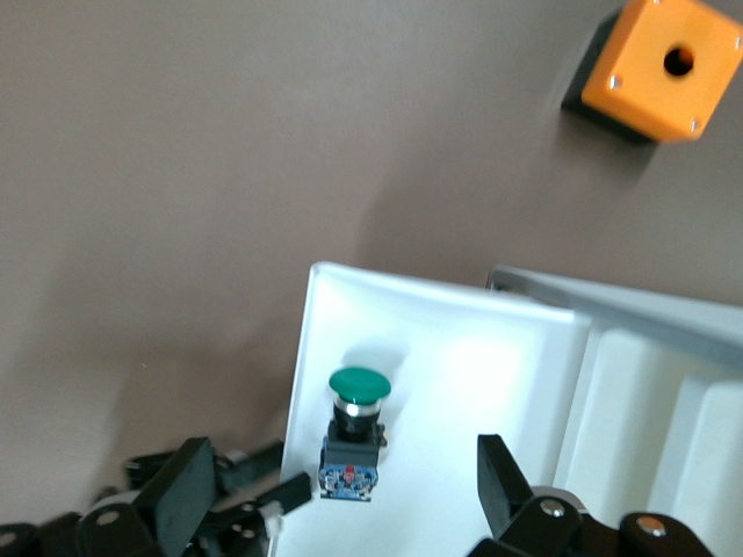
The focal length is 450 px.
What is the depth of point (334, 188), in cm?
35.3
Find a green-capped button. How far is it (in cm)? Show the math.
Position in the image: (360, 385)
Edges: (330, 385), (390, 385)
Apparent size = 390 − 330 = 60 px
Actual size ≈ 3.7 cm
Depth = focal length × actual size / apparent size = 450 × 3.7 / 60 = 27.8 cm
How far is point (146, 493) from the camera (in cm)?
11.6
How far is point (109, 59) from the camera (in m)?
0.325
